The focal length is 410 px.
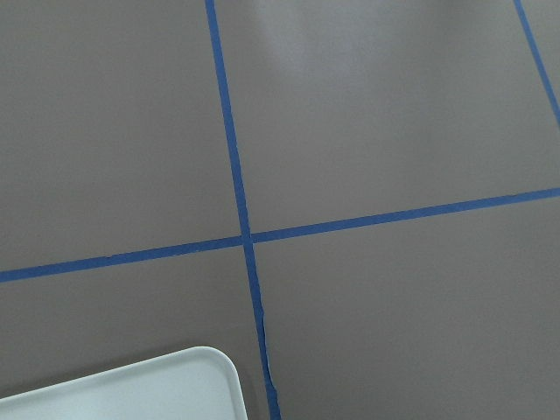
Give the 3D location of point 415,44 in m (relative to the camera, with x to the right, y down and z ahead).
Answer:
(0.162, -0.203, 0.490)

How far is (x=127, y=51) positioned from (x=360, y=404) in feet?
1.433

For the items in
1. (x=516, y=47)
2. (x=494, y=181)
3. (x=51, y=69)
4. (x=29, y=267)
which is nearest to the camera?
(x=29, y=267)

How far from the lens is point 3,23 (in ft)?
1.418

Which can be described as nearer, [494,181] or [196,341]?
[196,341]

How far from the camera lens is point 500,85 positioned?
492 millimetres

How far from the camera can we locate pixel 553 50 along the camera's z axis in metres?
0.515

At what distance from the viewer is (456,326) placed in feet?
1.368

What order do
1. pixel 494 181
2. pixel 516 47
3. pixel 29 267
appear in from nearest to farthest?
pixel 29 267, pixel 494 181, pixel 516 47

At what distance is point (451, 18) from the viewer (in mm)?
506

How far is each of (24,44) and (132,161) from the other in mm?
176

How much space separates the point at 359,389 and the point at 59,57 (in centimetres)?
45.9

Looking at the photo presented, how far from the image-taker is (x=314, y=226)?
0.423 meters

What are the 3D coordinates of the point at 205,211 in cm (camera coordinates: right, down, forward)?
(-7.6, -0.1, 41.2)

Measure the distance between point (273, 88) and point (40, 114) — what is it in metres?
0.243

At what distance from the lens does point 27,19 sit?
1.432 ft

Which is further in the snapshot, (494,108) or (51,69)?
(494,108)

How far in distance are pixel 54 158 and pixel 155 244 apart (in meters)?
0.134

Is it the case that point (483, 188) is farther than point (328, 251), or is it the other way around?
point (483, 188)

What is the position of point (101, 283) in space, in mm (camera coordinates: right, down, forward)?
(-169, 67, 384)

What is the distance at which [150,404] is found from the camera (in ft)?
1.191

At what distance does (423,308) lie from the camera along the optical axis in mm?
417

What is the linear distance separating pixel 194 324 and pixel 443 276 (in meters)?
0.258
